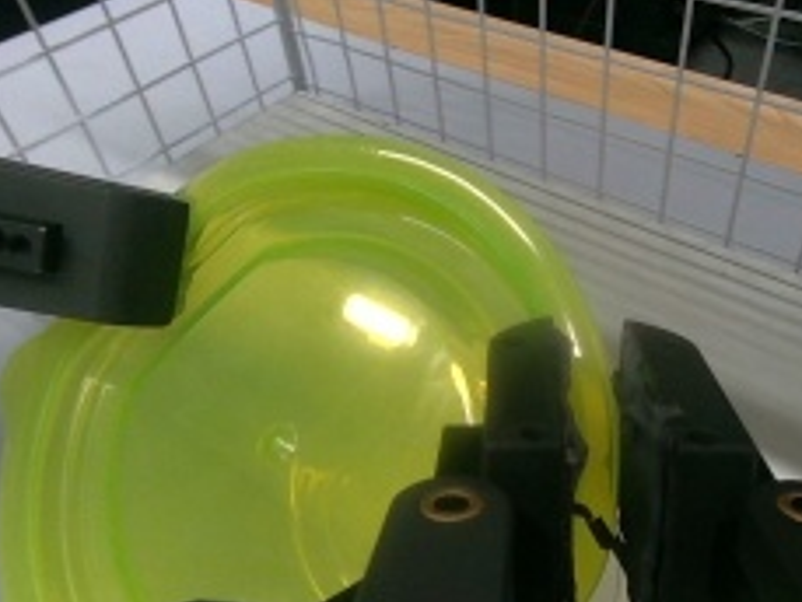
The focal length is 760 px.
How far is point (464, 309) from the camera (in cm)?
12.5
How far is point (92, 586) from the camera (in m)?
0.12
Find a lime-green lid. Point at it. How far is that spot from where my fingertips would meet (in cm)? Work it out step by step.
Where the fingertips would meet: at (570, 397), depth ≈ 11.2 cm
Lime-green lid: at (218, 435), depth ≈ 13.2 cm
Forward = object depth − fingertip depth = 13.2 − 11.2 = 2.0 cm
Right of the fingertips ≈ -6.0 cm
Down from the fingertips ≈ 0.8 cm
Straight-line distance = √(forward² + right² + down²) = √(2.0² + (-6.0)² + 0.8²) = 6.4 cm
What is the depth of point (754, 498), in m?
0.07
